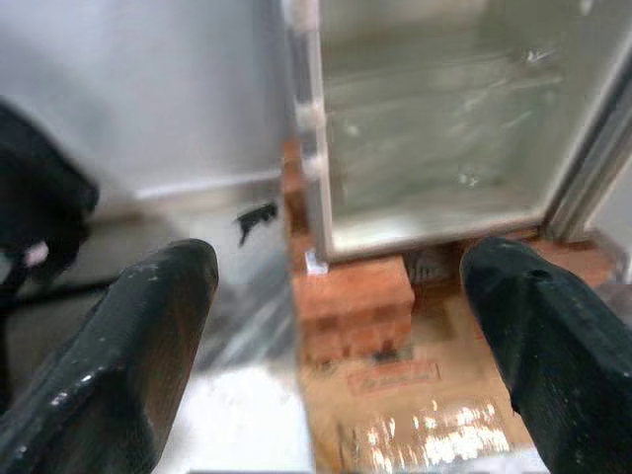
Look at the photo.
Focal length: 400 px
distance from camera to the point at 604,281: 704 mm
depth of the point at 576,164: 616 mm
the point at 616,196 or the point at 97,123 farther away: the point at 97,123
the point at 446,430/the point at 203,301 farther from lens: the point at 446,430
the point at 537,99 depth: 625 mm
